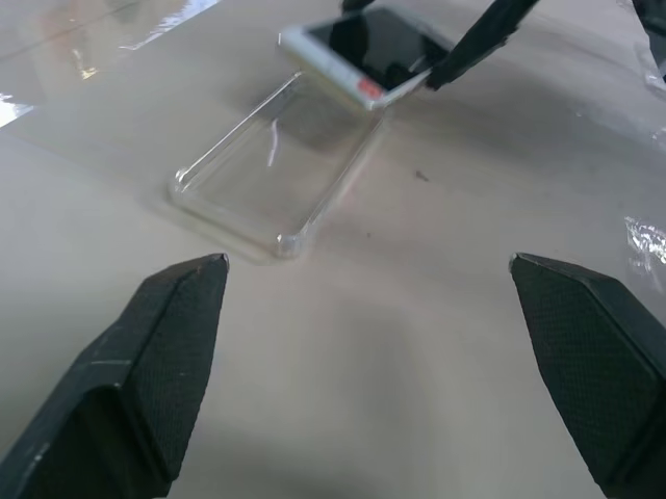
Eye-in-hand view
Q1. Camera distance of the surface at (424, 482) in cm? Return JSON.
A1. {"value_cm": 10.5}

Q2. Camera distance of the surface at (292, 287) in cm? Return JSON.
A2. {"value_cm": 13.8}

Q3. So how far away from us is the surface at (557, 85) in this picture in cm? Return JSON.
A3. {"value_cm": 29.1}

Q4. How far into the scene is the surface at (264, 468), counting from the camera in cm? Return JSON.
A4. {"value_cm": 9.3}

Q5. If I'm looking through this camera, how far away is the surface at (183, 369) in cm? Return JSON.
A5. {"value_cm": 7.3}

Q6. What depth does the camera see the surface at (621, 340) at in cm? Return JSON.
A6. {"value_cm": 6.3}

